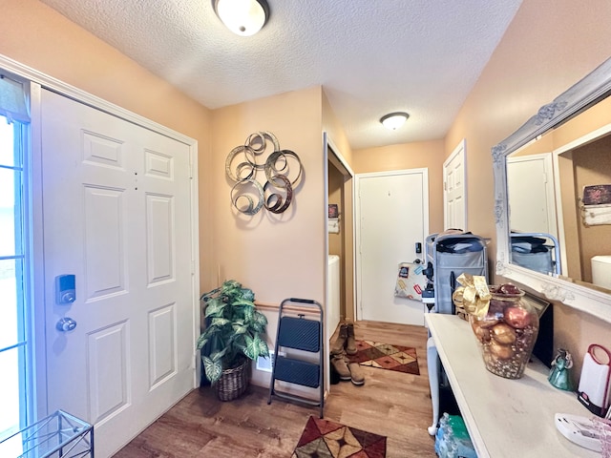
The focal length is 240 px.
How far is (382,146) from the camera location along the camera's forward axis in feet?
11.3

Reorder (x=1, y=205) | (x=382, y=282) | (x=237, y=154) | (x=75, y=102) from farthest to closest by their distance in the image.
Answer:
(x=382, y=282) → (x=237, y=154) → (x=75, y=102) → (x=1, y=205)

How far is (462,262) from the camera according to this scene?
1.58 meters

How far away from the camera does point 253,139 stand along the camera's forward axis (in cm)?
211

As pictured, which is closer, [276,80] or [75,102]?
[75,102]

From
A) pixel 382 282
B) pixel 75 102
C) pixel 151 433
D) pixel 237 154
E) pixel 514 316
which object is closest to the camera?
pixel 514 316

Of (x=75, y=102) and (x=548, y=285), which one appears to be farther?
(x=75, y=102)

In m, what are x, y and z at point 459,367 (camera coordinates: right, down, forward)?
(0.64, 0.58, 1.01)

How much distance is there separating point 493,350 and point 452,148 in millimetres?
2388

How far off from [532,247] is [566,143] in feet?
1.61

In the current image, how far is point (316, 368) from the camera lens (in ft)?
5.96

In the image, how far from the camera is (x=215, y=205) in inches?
89.7

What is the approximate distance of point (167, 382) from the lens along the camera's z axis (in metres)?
1.83

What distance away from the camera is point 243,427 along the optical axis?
1641 millimetres

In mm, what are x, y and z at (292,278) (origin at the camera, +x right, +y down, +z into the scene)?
(-107, 408, 2006)

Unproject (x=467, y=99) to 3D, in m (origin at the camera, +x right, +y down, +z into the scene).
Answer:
(1.43, -1.14, 2.13)

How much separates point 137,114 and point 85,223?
0.80 metres

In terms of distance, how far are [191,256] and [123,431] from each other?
3.90 ft

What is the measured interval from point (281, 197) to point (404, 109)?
5.00 ft

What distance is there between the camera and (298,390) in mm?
1950

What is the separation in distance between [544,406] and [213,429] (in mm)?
1803

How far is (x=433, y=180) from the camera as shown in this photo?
127 inches

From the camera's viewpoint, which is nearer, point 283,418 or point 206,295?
point 283,418
